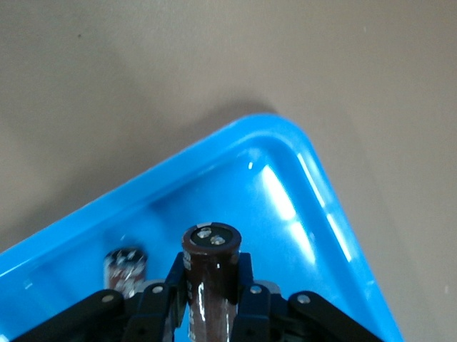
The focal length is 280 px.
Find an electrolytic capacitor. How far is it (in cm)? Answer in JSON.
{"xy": [210, 244], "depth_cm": 13.1}
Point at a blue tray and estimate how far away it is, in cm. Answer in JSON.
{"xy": [254, 177], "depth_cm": 20.8}
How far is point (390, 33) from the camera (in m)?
0.19
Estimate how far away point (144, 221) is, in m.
0.21
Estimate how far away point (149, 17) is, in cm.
18.1
